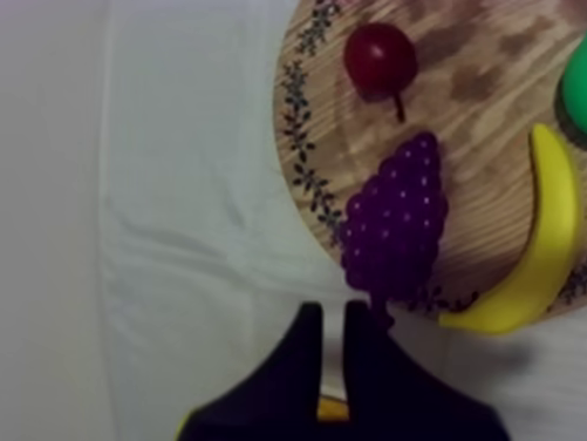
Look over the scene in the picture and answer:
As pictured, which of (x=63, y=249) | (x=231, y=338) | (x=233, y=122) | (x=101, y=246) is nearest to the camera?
(x=233, y=122)

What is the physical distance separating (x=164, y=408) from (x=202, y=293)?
175 millimetres

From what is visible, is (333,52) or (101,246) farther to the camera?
(101,246)

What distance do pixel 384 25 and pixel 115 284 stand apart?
1.328ft

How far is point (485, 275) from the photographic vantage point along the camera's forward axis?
12.20 inches

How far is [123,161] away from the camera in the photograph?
0.470 metres

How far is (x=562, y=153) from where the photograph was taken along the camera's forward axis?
253 mm

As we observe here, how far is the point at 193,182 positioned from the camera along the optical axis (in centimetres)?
42.8

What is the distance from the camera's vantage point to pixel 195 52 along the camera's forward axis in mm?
411

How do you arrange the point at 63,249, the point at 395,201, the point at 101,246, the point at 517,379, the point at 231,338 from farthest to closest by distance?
the point at 101,246 > the point at 63,249 > the point at 231,338 > the point at 517,379 > the point at 395,201

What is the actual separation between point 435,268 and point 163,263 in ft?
0.909

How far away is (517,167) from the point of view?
0.965 feet

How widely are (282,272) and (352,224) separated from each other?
0.372 feet

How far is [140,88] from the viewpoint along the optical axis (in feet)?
1.469

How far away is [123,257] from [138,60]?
0.716ft

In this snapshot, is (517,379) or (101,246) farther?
(101,246)

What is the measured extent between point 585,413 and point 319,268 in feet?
0.851

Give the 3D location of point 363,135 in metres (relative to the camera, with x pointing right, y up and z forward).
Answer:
(0.054, 0.066, 0.344)

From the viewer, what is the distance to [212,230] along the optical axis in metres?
0.425

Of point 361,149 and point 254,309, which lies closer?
point 361,149

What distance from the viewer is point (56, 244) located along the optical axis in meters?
0.462

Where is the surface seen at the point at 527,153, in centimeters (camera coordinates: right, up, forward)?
(16.6, 4.9, 28.9)

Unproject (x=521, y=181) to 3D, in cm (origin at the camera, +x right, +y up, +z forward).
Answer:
(16.3, 2.8, 29.4)
